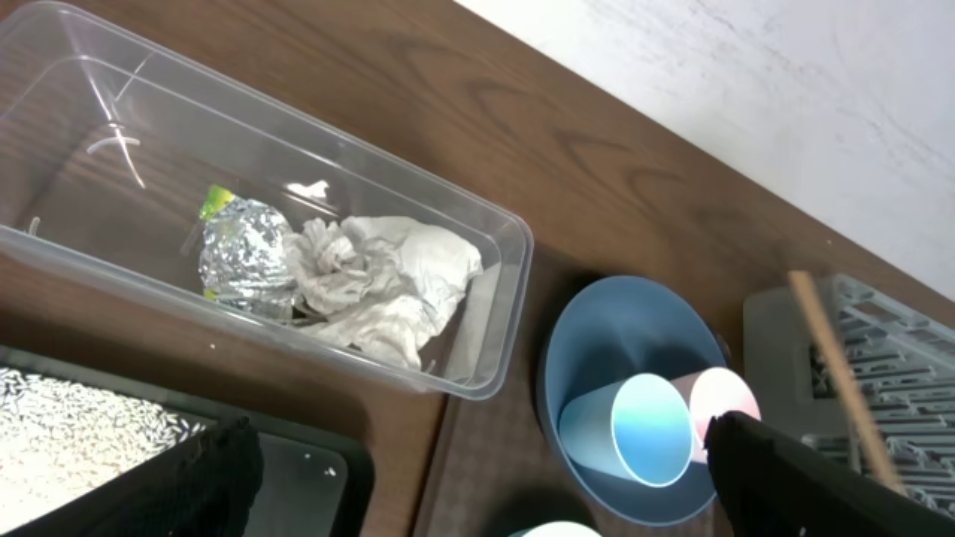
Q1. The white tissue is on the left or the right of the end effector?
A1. left

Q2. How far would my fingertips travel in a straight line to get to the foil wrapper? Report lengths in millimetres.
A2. 280 millimeters

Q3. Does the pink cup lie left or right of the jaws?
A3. right

